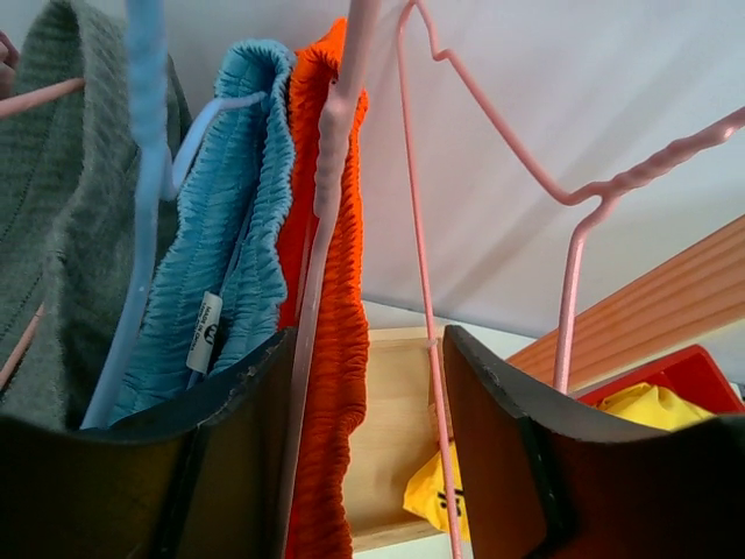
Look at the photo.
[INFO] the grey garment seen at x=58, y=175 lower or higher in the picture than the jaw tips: higher
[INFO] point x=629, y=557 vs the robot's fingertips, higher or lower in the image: lower
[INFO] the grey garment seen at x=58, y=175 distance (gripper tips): 17.0 cm
